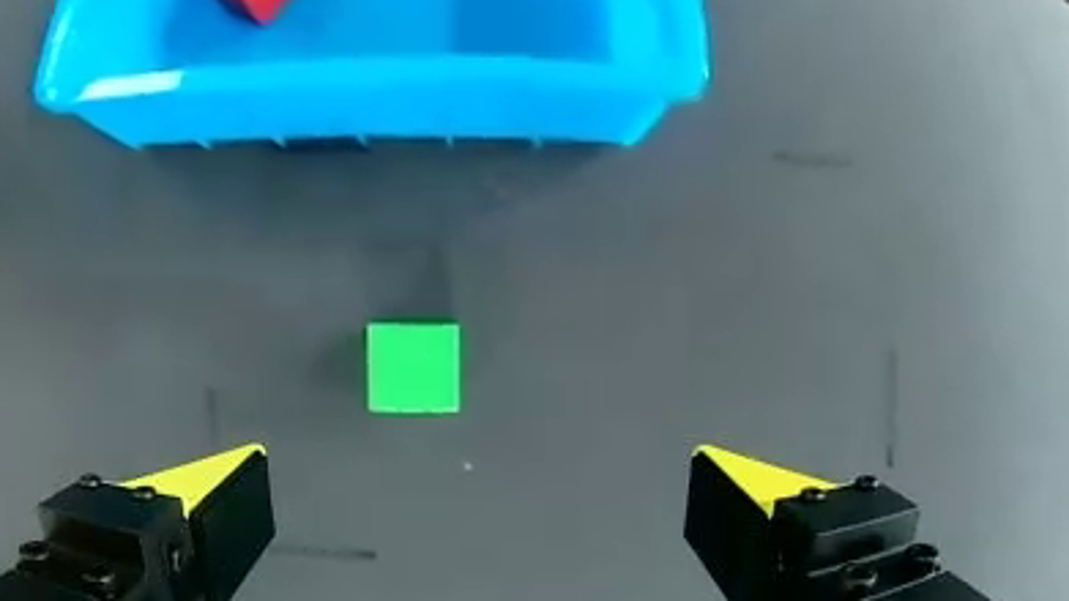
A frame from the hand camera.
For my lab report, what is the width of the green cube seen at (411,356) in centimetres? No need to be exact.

About 3 centimetres

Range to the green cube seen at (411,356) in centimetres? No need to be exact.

About 19 centimetres

